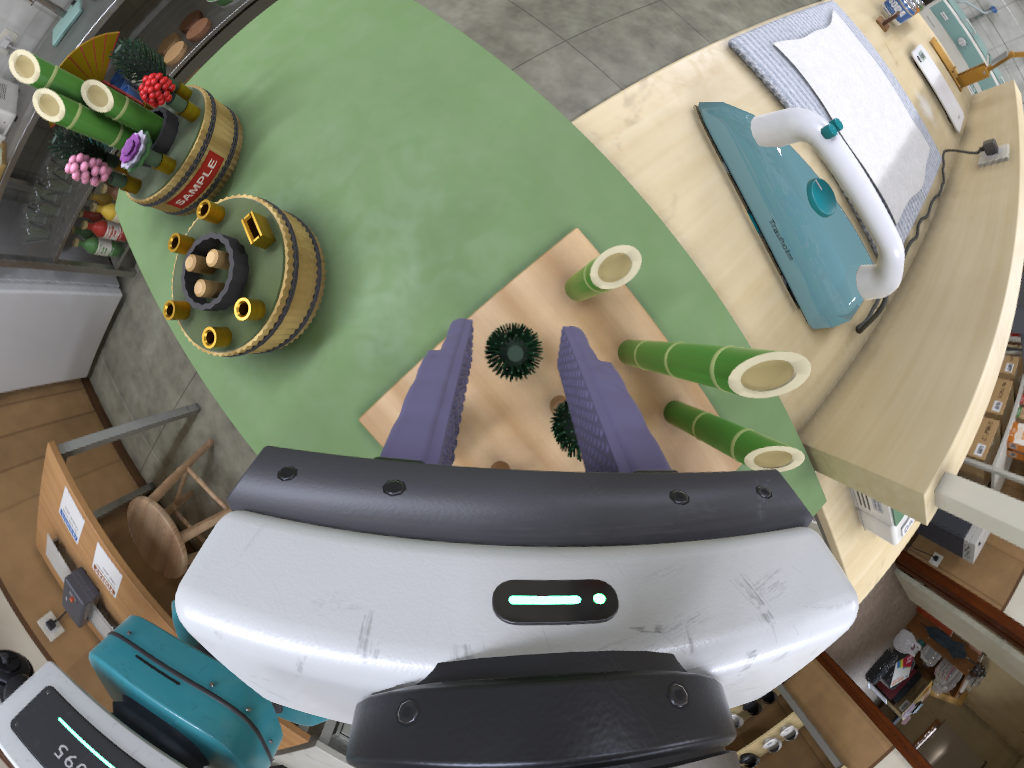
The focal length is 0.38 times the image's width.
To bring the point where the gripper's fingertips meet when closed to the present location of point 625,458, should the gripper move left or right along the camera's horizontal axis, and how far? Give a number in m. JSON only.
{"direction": "right", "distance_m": 0.030}

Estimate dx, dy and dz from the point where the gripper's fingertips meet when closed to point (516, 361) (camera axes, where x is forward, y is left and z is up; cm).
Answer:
(0.1, 0.0, -1.0)

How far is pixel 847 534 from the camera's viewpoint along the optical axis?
407 mm

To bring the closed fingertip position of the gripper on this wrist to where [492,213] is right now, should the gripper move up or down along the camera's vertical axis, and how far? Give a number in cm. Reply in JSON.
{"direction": "up", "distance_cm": 12.3}

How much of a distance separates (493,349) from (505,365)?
0.034 metres

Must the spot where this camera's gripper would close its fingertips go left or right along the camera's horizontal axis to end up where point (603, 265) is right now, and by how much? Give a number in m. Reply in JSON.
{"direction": "right", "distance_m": 0.051}

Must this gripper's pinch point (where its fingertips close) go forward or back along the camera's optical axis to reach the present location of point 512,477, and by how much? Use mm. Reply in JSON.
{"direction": "back", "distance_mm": 130}

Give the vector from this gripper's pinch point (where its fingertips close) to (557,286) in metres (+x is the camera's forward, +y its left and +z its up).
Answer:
(0.102, -0.035, 0.058)

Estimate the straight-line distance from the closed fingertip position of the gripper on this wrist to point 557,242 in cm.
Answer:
14.8

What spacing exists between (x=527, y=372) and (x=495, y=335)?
3.1 centimetres

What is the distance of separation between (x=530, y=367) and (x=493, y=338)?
0.028 meters

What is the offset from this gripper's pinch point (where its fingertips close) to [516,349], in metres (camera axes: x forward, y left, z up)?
(0.000, 0.000, -0.003)

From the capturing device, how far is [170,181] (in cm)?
22.1

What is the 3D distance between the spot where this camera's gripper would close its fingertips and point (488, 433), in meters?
0.134

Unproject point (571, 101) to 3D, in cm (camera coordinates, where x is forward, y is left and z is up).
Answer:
(109.3, -20.8, 98.8)

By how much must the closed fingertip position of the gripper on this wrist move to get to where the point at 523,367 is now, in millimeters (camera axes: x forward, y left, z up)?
(14, -4, -13)

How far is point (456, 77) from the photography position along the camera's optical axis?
0.286m

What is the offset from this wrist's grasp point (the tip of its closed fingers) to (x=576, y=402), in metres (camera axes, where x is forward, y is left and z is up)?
(-0.051, -0.024, -0.029)

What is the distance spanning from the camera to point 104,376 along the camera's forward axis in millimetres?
1133

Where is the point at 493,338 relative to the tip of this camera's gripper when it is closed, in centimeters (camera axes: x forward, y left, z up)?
(1.0, 1.3, 0.4)
